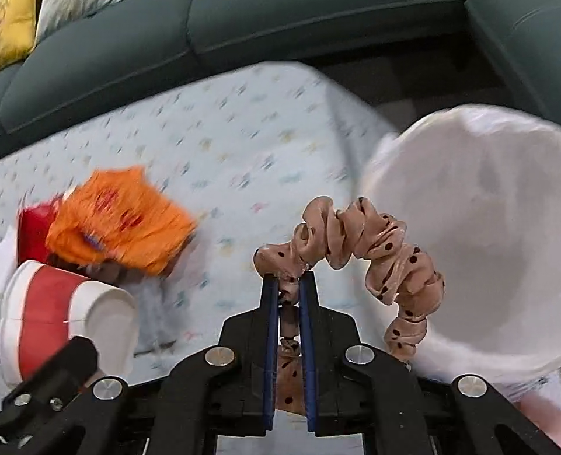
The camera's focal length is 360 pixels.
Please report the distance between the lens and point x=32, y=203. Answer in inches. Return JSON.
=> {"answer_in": 17.6}
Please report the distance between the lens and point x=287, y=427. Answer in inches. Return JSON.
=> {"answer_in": 9.5}
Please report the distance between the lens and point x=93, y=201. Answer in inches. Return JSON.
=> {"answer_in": 12.7}
